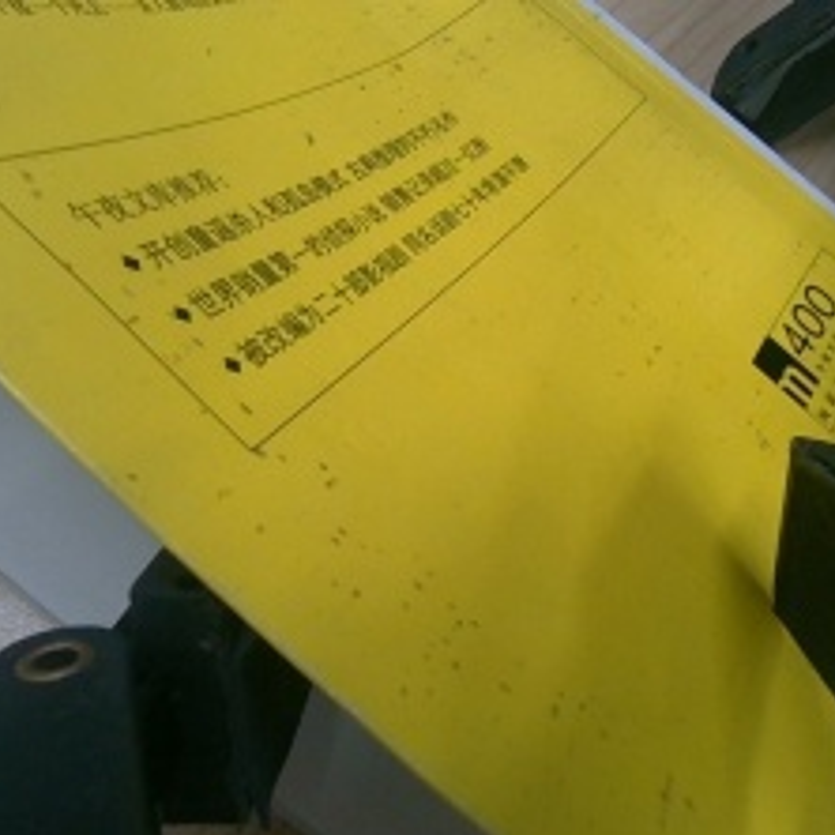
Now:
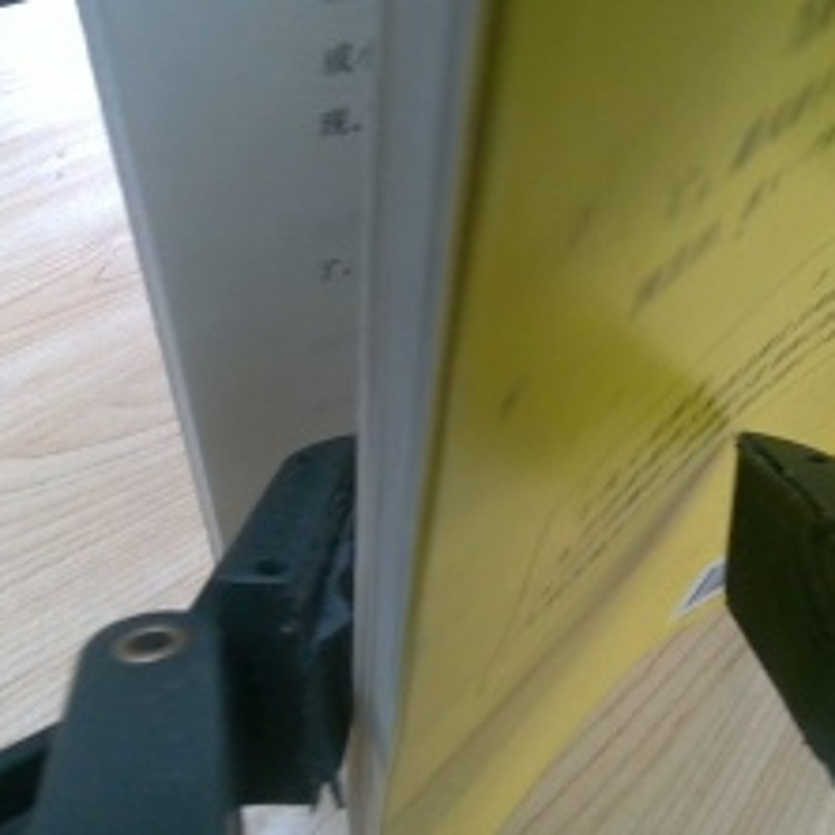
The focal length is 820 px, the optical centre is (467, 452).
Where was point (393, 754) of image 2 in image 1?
moved
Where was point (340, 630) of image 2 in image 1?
on the gripper
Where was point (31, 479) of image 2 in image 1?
out of view
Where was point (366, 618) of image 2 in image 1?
moved
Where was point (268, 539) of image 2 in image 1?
on the gripper
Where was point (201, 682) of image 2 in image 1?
on the gripper
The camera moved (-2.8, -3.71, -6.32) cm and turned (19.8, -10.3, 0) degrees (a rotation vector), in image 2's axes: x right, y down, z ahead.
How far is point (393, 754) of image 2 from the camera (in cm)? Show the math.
Match in image 1: it moved, so can't triangulate
Depth ~ 8.3 cm
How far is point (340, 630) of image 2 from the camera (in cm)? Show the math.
Match in image 1: it moves with the camera, so can't triangulate
Depth ~ 7.5 cm
